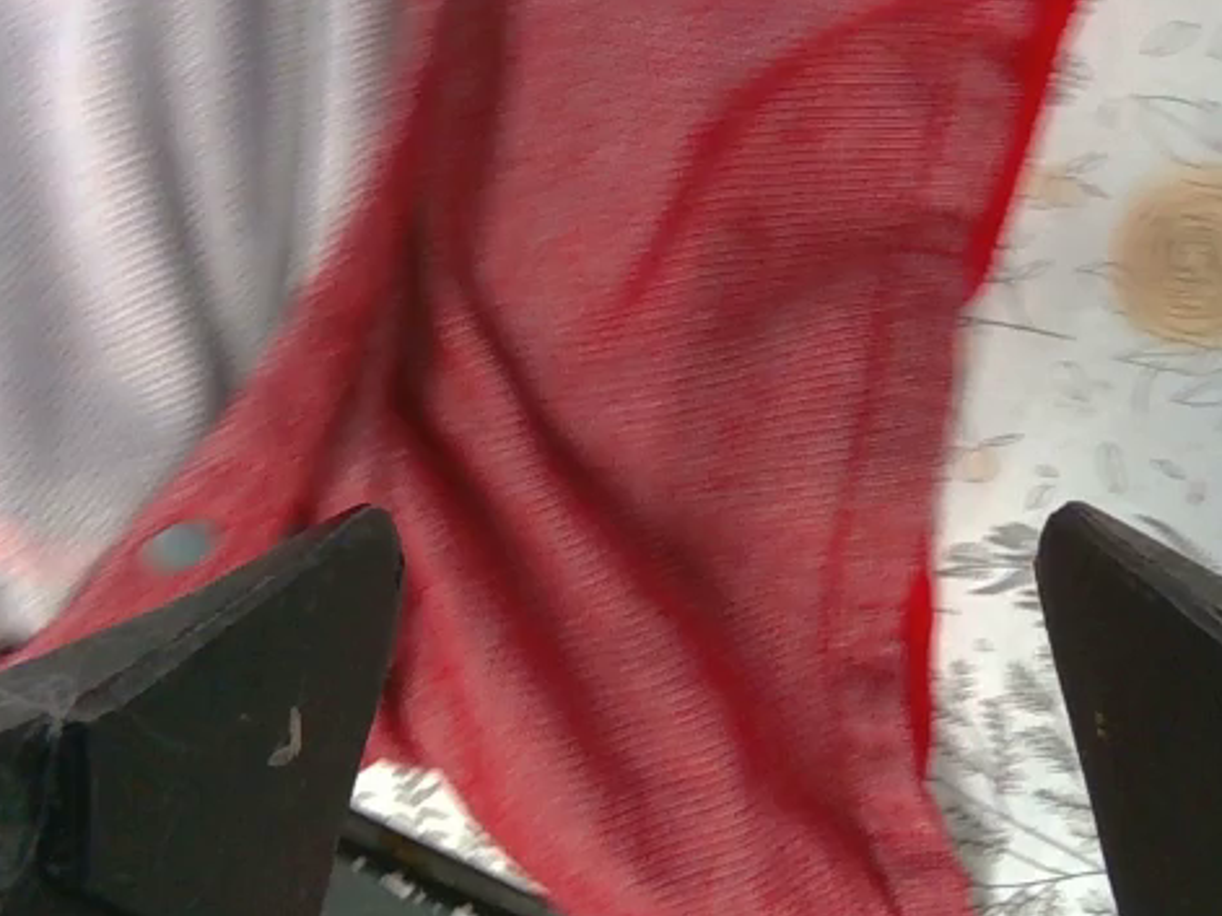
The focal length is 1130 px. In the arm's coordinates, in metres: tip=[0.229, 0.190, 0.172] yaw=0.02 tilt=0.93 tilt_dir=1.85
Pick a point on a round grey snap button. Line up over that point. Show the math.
Round grey snap button: pixel (182, 546)
Spot straight below the gripper: (894, 475)
Gap right in the image ≈ -0.108 m
Gap up in the image ≈ -0.008 m
Image right, in the arm's axes = (cos(yaw), sin(yaw)) = (cos(0.02), sin(0.02)) = (1.000, 0.020)
Image up, in the arm's axes = (-sin(yaw), cos(yaw)) = (-0.020, 1.000)
Move = gap right × image right + gap up × image up = -0.108 × (1.000, 0.020) + (-0.008) × (-0.020, 1.000) = (-0.108, -0.010) m
New position = tip + move = (0.229, 0.190) + (-0.108, -0.010) = (0.121, 0.180) m
Distance to move = √((-0.108)² + (-0.010)²) = 0.108 m
Lined up already (within 0.02 m)? 0.108 ≥ 0.02, so no
